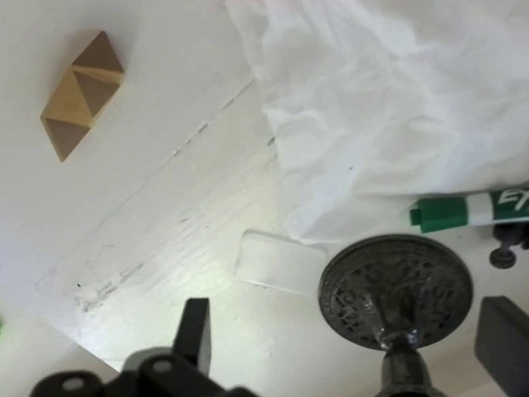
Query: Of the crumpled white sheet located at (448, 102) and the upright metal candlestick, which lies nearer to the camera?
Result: The crumpled white sheet.
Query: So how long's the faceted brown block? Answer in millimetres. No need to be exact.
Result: 58 millimeters.
